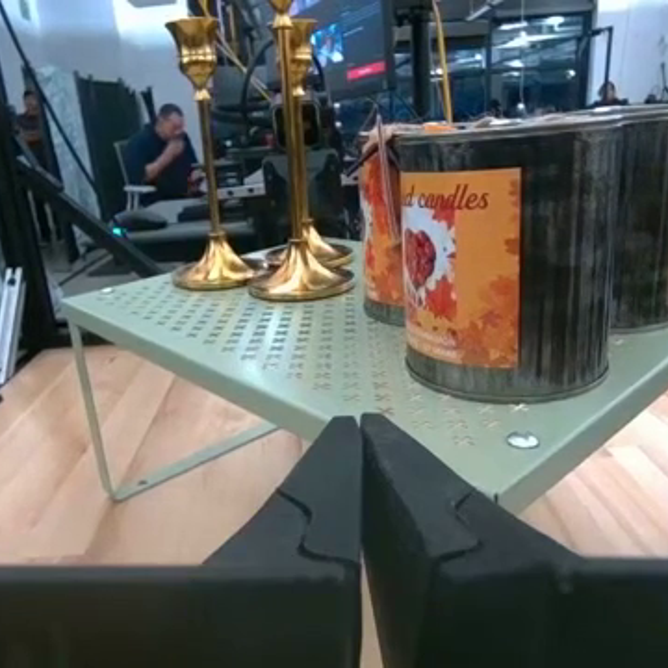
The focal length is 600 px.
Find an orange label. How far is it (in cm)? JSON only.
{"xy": [461, 205], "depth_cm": 17.1}
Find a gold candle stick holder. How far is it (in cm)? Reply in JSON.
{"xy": [221, 271], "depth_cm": 39.1}
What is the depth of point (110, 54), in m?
3.118
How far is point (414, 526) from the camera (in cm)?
6.9
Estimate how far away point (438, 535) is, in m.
0.065
